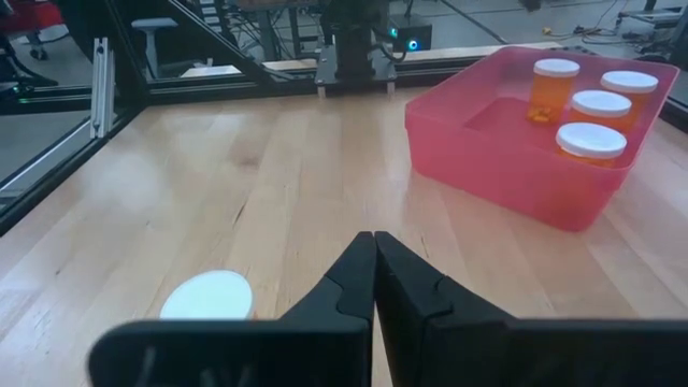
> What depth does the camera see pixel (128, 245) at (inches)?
Somewhere near 12.1 inches.
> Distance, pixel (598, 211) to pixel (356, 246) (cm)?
25.8 centimeters or so.
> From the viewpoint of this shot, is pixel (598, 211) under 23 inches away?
yes
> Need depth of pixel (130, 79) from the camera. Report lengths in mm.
Approximately 548 millimeters.
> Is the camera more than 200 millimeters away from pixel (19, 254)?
yes
